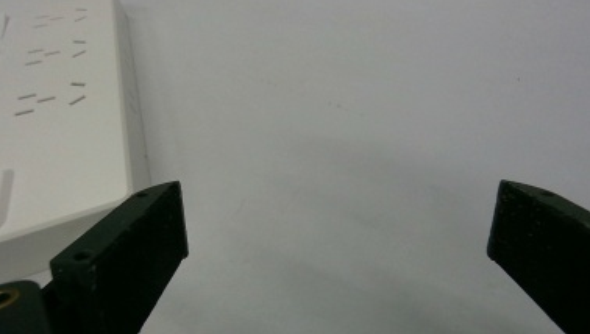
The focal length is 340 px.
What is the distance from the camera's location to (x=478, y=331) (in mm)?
112

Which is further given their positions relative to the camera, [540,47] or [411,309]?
[540,47]

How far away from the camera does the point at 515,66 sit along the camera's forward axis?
210 mm

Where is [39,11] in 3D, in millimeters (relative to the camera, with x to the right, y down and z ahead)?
(-166, -101, 227)

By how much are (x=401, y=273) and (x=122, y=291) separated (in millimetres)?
97

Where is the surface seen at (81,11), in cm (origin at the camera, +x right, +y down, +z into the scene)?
(-13.8, -10.1, 22.4)

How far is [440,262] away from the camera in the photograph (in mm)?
129

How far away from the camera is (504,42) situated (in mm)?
228

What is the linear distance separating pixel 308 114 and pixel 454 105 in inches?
3.25

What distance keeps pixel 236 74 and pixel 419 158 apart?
0.401ft

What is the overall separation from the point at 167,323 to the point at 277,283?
0.040 m

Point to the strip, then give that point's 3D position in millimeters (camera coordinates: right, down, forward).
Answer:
(52, 102), at (-116, -31, 165)

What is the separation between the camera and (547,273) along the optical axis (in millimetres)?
74

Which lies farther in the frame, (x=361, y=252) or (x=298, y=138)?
(x=298, y=138)

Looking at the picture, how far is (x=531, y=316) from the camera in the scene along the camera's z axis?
4.51 inches

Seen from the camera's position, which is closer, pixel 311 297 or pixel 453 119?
pixel 311 297

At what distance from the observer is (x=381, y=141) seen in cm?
17.2

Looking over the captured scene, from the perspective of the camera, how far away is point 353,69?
0.213 m
